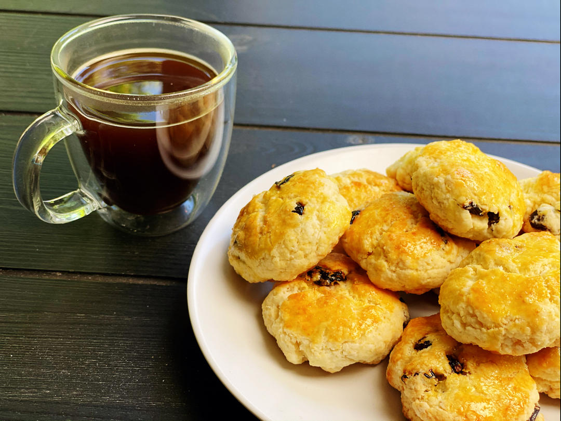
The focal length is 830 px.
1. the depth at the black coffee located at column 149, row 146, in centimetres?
38.1 centimetres.
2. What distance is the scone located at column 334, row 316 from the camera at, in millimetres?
It's about 342 millimetres away.
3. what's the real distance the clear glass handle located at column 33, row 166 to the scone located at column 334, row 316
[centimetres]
~14.9 centimetres
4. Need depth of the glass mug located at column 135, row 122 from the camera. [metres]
Estimated at 0.371 metres.
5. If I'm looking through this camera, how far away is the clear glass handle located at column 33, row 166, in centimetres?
Estimated at 37.0 centimetres.
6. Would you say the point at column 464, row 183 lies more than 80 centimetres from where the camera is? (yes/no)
no
